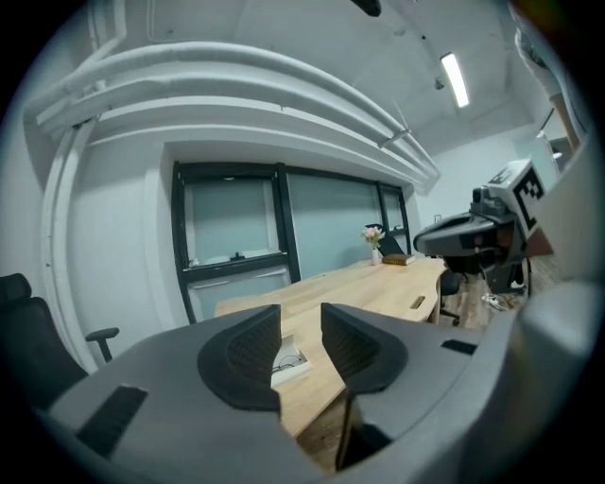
distance camera to pixel (373, 209) = 2.06 m.
case pixel = (290, 363)
pixel (234, 195) z distance from camera = 1.11 m.
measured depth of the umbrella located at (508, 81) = Not visible.
